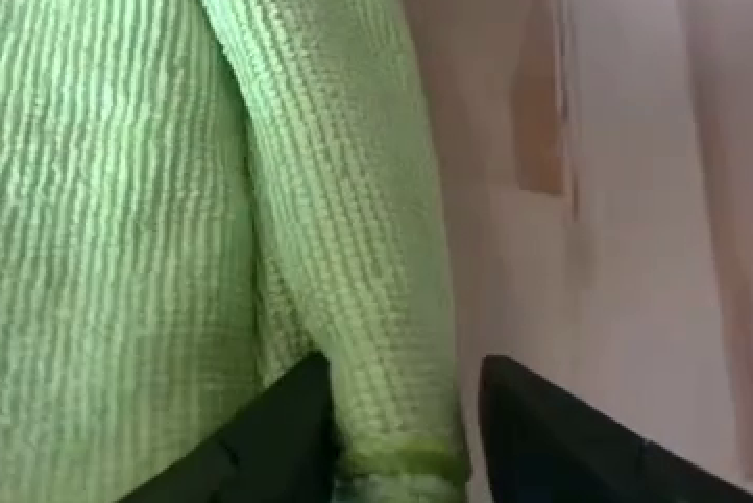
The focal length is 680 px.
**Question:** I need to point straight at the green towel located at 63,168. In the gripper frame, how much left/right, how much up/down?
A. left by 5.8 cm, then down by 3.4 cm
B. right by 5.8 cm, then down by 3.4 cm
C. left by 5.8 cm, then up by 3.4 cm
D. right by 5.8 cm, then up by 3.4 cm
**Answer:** C. left by 5.8 cm, then up by 3.4 cm

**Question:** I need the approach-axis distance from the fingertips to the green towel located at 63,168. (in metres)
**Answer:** 0.011 m

